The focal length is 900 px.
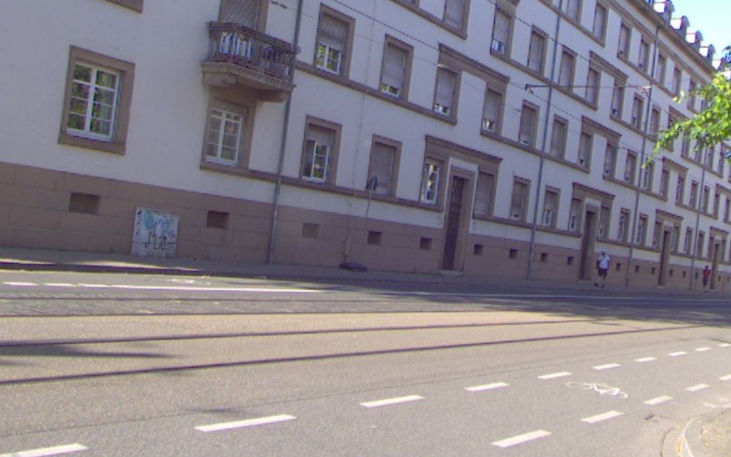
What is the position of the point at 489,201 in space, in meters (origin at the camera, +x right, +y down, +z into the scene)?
(5.13, -1.07, 36.93)

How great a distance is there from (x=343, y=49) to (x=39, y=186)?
1139 centimetres

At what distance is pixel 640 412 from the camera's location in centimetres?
991

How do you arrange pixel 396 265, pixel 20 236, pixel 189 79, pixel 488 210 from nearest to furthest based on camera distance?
pixel 20 236 < pixel 189 79 < pixel 396 265 < pixel 488 210

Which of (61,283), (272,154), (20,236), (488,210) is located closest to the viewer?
(61,283)

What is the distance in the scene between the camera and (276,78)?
78.5 feet

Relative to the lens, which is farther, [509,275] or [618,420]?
[509,275]

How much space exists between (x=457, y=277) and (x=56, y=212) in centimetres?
1773

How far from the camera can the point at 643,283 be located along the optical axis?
54788 millimetres

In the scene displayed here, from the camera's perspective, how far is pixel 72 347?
9003 millimetres

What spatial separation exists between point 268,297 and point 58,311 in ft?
19.5

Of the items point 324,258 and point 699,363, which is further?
point 324,258

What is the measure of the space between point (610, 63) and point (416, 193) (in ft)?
64.1

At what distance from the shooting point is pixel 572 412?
30.4ft

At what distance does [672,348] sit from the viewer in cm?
1754

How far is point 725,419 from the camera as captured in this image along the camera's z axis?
9.33 meters

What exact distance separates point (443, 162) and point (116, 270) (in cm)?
1703

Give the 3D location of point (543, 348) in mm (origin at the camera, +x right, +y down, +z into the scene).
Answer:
(2879, 1857, 14361)

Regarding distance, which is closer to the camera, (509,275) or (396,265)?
(396,265)

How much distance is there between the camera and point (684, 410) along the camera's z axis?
34.6ft

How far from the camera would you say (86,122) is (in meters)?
20.4

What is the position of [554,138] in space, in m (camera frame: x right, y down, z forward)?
(8.89, -4.09, 41.87)

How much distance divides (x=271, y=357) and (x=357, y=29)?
19542 mm
